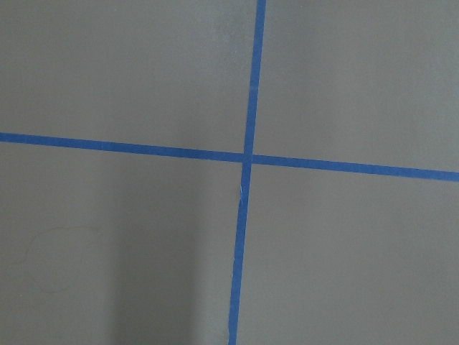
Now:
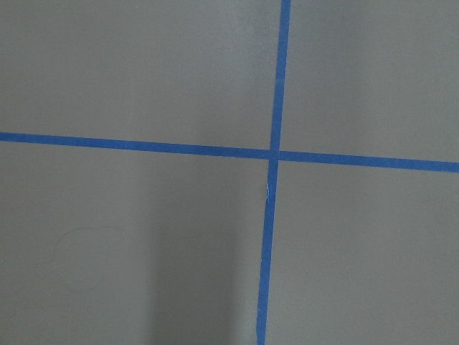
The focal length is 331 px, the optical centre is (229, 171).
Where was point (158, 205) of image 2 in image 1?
[133, 205]
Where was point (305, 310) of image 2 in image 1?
[275, 305]
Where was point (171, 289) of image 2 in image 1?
[145, 287]
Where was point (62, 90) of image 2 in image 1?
[37, 90]
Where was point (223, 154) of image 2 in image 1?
[199, 157]
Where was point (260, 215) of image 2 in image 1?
[234, 215]
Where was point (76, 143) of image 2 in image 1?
[50, 143]
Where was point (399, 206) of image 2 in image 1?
[361, 208]
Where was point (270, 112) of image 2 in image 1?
[244, 117]
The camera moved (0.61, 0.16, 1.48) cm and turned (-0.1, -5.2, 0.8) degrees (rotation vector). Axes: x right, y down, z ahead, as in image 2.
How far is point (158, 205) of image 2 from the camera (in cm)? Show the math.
Same point in image 1: (133, 205)
Lens distortion: small
With the camera's turn undone = (133, 205) rotated by (0.1, 5.2, -0.8) degrees = (165, 205)
Shift in x = 165 - 158 = 7 px, too small to triangulate
Depth ~ 35.6 cm
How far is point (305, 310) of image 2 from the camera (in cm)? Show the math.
Same point in image 1: (275, 305)
Lens distortion: small
With the camera's turn undone = (275, 305) rotated by (0.1, 5.2, -0.8) degrees = (308, 306)
Shift in y = 306 - 310 = -4 px, too small to triangulate
Depth ~ 33.7 cm
